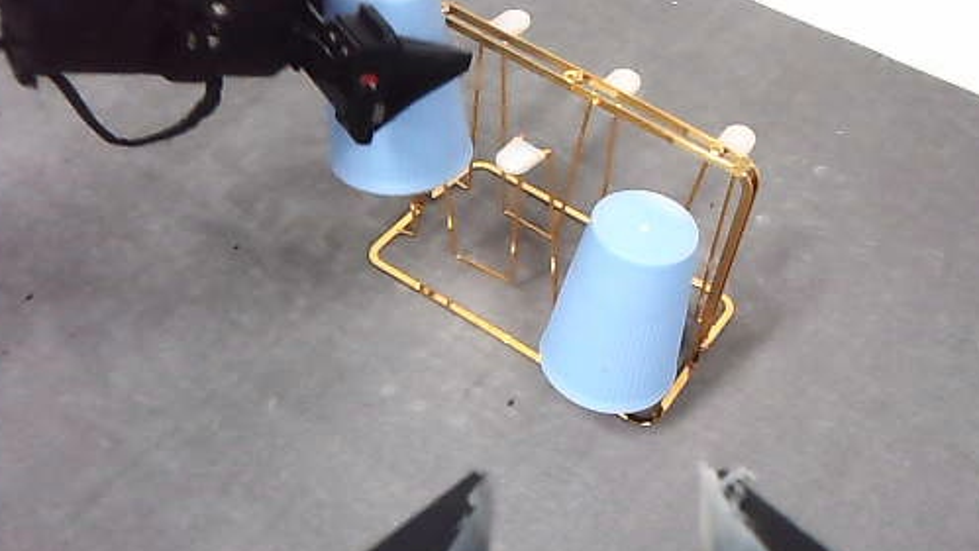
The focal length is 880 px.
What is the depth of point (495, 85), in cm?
72.2
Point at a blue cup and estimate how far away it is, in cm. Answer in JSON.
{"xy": [613, 334], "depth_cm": 45.3}
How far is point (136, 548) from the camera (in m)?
0.456
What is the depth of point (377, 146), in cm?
47.2
